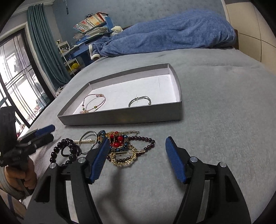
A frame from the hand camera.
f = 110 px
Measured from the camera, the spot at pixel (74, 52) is 131.6 cm away.
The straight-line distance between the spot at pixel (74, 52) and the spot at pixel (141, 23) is 118.2 cm.
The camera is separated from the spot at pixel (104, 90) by 33.3 cm.
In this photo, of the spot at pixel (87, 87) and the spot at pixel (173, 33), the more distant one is the spot at pixel (173, 33).
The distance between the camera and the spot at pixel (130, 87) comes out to 29.0 cm.
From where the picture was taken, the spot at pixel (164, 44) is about 70.2 cm away.
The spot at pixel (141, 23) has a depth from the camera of 84.9 cm.
